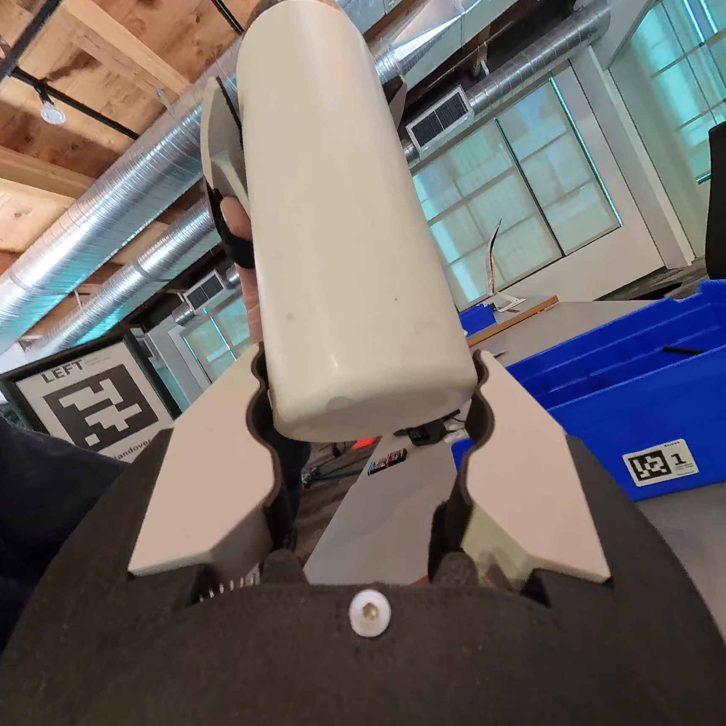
How far away from the viewer does the spot at column 337, row 411 sit? Round it.
=> 10 cm
Could you estimate how far the spot at column 85, row 246 is from the camera? Round it.
=> 299 cm
Please report the distance between the lens and the spot at column 671, row 620. Round it.
=> 5 cm
Looking at this photo, is the spot at column 557, row 549 or the spot at column 137, row 146 farther from where the picture was taken?
=> the spot at column 137, row 146
Farther one, the spot at column 113, row 285 or the spot at column 241, row 478?
=> the spot at column 113, row 285
